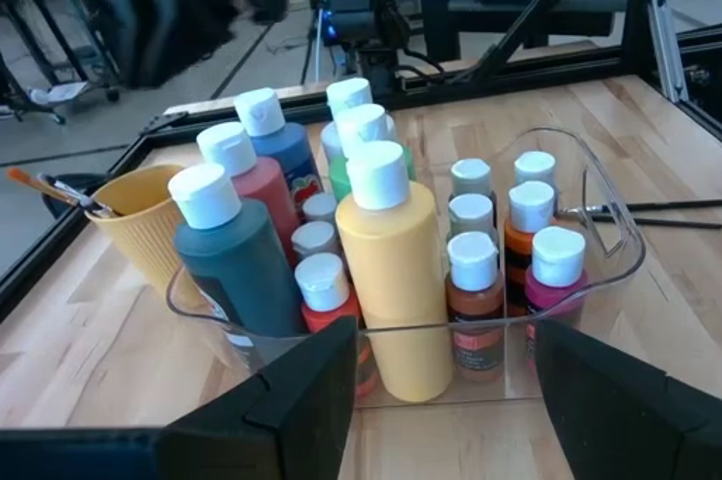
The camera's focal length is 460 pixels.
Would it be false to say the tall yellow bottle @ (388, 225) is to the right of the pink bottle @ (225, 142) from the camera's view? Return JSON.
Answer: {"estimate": "no"}
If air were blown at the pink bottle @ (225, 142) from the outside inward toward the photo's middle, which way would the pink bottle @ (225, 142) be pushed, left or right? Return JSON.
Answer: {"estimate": "right"}
